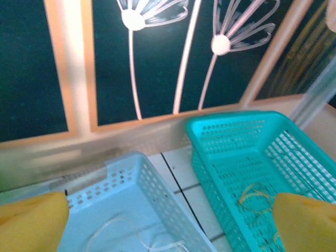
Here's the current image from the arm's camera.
**From where this photo was taken, how far away is pixel [297, 41] in millimeters? No need to be exact. Digits only.**
398

**Determine whether pixel [112, 187] or pixel [167, 26] is closer to the camera.**
pixel [167, 26]

**How far does pixel [202, 238] lie from the point of view of this shot in millimeters? No need to be exact. Digits only.**
271

